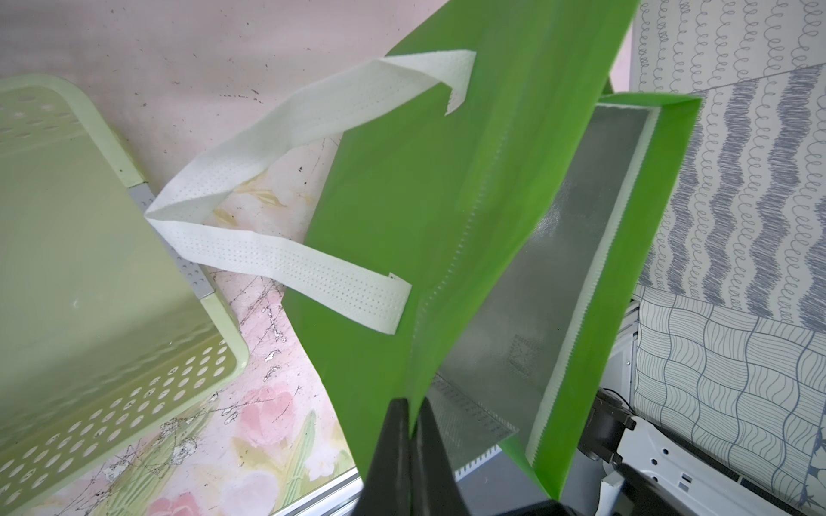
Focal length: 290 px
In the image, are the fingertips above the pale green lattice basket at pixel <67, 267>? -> No
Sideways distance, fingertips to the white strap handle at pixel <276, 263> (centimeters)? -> Left by 6.4 centimeters
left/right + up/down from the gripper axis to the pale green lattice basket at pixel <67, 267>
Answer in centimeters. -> Left by 27.7 centimeters, down by 2.9 centimeters
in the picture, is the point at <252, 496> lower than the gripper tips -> Yes
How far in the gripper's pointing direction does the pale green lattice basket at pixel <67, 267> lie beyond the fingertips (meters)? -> Around 0.142 meters
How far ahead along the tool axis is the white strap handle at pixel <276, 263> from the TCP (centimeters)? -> Around 6.1 centimeters
